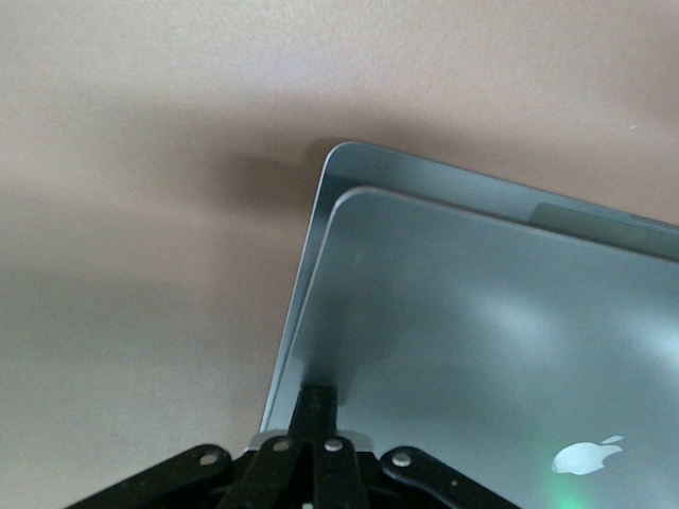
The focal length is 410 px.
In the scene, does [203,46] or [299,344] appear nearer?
[203,46]

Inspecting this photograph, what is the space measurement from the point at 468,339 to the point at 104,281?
0.147 meters

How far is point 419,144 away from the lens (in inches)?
5.94

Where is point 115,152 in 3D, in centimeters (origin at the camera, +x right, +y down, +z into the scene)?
(-7.9, -3.7, 14.1)

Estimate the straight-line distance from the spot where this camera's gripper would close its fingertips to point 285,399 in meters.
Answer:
0.015

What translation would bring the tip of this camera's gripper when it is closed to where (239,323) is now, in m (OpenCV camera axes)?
(-0.034, -0.034, 0.013)

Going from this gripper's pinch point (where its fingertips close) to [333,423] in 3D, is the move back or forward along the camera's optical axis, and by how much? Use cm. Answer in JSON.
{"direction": "back", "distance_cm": 2.7}

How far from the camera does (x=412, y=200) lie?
0.465 feet

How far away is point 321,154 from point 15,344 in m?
0.150

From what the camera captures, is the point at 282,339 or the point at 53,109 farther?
the point at 282,339

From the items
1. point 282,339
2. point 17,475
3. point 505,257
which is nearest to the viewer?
point 505,257

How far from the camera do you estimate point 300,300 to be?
16.8 cm

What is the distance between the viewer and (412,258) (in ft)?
0.489

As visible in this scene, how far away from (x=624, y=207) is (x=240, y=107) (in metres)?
0.159

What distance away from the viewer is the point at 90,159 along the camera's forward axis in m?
0.141

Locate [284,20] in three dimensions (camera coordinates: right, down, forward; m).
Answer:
(-0.018, -0.075, 0.129)

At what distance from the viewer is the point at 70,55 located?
0.127 meters

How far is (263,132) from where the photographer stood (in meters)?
0.143

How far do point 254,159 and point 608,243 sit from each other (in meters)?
0.145

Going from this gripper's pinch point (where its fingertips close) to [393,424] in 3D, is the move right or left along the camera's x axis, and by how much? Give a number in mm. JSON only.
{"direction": "right", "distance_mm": 33}

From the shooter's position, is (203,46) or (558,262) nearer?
(203,46)

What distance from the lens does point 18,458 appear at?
0.198 m

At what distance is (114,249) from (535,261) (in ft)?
0.527

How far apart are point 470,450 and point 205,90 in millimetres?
190

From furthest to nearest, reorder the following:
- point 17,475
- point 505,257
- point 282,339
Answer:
point 17,475 > point 282,339 > point 505,257

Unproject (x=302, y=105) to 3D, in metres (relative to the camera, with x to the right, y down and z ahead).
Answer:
(-0.014, -0.053, 0.141)

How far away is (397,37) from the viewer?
135mm
